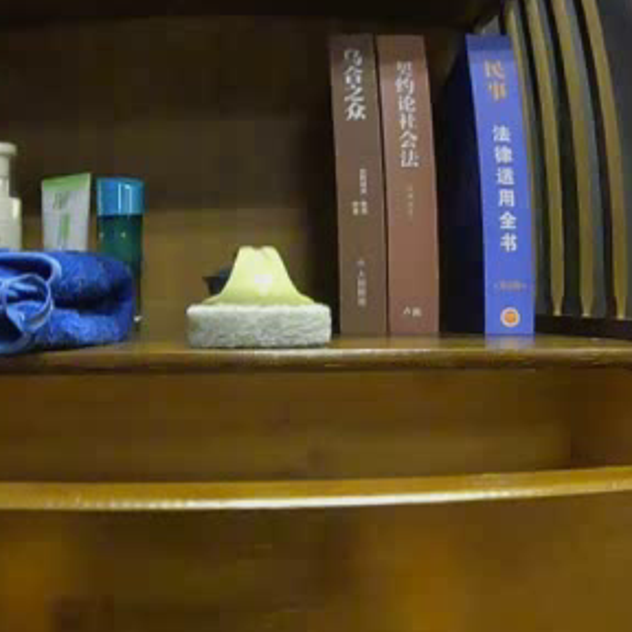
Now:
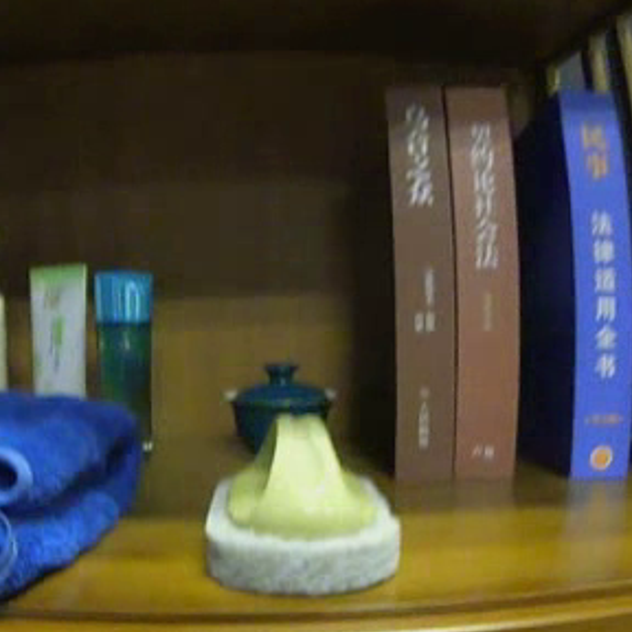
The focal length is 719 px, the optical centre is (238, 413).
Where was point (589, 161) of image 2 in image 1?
[490, 87]
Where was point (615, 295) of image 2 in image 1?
[514, 189]
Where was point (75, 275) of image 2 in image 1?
[80, 181]
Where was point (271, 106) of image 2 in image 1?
[240, 57]
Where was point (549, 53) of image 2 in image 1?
[476, 12]
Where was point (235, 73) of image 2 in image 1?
[212, 31]
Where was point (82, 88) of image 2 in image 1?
[84, 43]
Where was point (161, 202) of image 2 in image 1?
[149, 134]
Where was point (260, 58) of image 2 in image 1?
[232, 18]
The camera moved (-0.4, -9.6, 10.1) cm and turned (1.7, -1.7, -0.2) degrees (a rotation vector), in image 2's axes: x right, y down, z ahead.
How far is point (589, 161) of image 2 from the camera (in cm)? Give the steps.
Same point in image 1: (490, 87)
Lens distortion: too large to triangulate
Depth ~ 36.4 cm
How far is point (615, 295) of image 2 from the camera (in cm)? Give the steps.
Same point in image 1: (514, 189)
Lens distortion: too large to triangulate
Depth ~ 37.3 cm
